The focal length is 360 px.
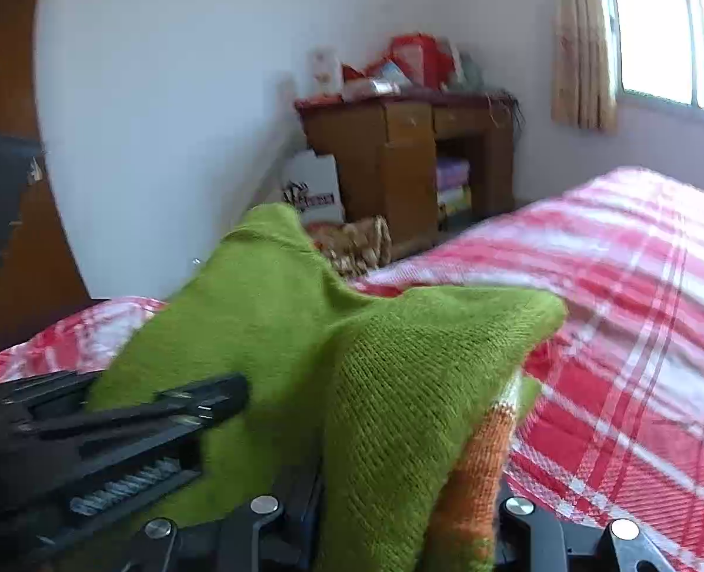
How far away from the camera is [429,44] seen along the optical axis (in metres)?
1.631

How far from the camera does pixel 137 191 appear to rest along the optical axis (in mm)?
1241

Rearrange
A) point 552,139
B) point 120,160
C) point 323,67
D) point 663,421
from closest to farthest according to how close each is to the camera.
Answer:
1. point 663,421
2. point 120,160
3. point 323,67
4. point 552,139

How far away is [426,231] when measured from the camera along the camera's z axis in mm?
1533

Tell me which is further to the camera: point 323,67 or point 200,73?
point 323,67

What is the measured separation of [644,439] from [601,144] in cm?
205.7

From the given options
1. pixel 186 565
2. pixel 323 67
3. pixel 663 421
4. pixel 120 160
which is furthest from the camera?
pixel 323 67

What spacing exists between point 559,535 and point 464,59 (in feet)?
7.493

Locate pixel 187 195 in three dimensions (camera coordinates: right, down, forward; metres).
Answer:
(-0.694, -0.400, 1.390)

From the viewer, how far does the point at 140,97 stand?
43.66 inches

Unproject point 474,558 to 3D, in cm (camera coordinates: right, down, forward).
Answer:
(2.4, 5.4, 5.4)

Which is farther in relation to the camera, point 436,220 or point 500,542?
point 436,220

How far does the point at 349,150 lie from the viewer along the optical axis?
5.078 feet

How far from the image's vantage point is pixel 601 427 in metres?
0.129

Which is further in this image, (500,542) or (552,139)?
(552,139)

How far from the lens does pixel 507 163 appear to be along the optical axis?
178.4 centimetres

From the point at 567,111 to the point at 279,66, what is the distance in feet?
4.997

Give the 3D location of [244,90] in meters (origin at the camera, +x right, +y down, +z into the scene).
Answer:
(-0.481, -0.871, 1.376)

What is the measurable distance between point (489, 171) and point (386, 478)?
1.923 metres

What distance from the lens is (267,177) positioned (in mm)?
1587

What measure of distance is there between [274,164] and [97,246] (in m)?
0.858

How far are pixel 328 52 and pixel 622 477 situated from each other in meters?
1.816

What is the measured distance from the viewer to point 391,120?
1246 mm
